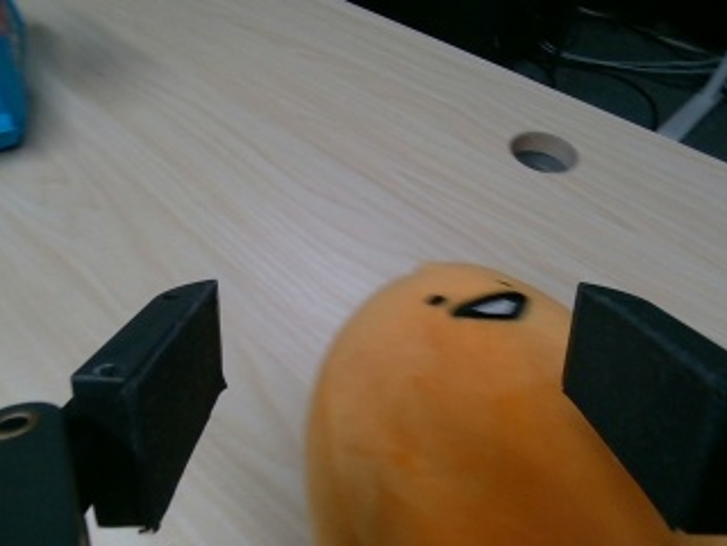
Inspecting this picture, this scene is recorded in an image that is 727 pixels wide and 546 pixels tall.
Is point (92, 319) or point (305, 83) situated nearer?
point (92, 319)

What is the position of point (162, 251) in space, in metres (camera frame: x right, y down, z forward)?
(-0.119, -0.013, 0.287)

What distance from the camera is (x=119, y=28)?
0.461 metres

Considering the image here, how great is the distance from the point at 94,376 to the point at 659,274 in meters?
0.314

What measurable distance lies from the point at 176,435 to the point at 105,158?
32.0cm

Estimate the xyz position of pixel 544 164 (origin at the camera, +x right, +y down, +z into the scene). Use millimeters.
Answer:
(129, -77, 357)

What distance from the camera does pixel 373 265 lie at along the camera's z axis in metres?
0.289

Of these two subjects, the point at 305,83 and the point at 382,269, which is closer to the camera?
the point at 382,269

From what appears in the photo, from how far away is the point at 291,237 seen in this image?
0.299 metres

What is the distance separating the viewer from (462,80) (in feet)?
1.400

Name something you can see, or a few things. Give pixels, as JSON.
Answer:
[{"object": "orange plush toy", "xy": [455, 419]}]

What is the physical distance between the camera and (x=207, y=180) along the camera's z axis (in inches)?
12.94

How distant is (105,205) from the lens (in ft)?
1.011

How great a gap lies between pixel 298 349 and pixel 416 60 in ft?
1.027

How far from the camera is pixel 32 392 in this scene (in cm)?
22.7

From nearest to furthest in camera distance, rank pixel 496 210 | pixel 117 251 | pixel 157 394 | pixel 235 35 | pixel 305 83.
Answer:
1. pixel 157 394
2. pixel 117 251
3. pixel 496 210
4. pixel 305 83
5. pixel 235 35

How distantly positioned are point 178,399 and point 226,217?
0.799 ft

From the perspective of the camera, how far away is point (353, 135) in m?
0.369
